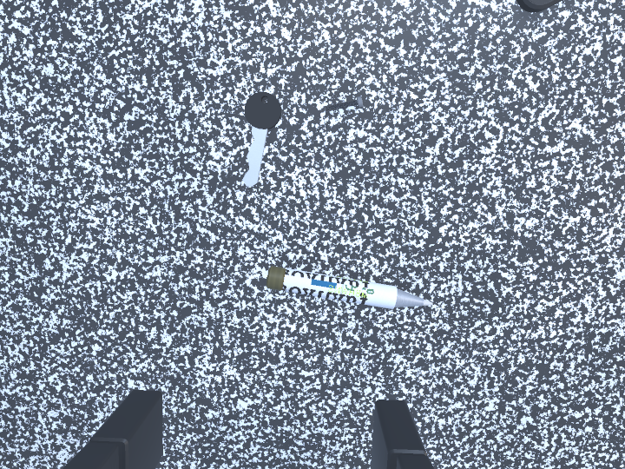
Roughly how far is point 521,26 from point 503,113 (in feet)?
0.152

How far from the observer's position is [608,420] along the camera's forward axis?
263 millimetres

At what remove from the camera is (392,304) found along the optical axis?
0.241 meters

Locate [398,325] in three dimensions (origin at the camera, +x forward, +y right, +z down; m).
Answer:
(0.257, 0.052, 0.055)

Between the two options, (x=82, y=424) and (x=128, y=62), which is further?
(x=82, y=424)

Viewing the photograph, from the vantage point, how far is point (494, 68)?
0.234m

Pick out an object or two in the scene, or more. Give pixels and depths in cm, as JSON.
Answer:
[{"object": "bolt", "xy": [346, 104], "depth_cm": 23.5}, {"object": "key", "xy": [260, 126], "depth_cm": 23.7}, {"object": "marker", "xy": [340, 288], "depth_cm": 24.0}]

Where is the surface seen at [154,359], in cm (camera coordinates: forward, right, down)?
(26.3, -9.8, 7.7)

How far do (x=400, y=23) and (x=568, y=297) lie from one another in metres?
0.186

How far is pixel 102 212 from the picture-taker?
9.85 inches

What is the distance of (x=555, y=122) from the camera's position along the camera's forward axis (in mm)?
238

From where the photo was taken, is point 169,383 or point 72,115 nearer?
point 72,115

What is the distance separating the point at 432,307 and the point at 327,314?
63 millimetres

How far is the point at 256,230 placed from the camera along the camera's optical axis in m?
0.250

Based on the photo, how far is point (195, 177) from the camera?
0.808 ft

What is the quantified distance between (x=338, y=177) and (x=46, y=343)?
20.7 centimetres

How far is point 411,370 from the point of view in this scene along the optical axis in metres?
0.261
